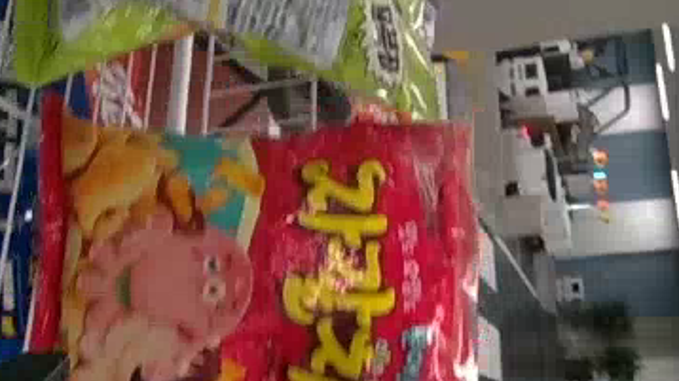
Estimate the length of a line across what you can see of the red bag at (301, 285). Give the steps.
True span ≈ 21.1 cm
Edge pixels: (43, 266), (474, 298)
Span in pixels = √((474 − 43)² + (298 − 266)²) = 432 px
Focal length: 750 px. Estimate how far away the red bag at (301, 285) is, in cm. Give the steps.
Distance from the camera = focal length × true span ÷ span in pixels = 750 × 21.1 ÷ 432 = 36.6 cm
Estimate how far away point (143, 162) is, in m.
0.351
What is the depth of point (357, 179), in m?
0.368
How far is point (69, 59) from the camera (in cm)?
33.5
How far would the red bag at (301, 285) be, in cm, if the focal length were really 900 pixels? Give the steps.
Distance from the camera = focal length × true span ÷ span in pixels = 900 × 21.1 ÷ 432 = 44.0 cm
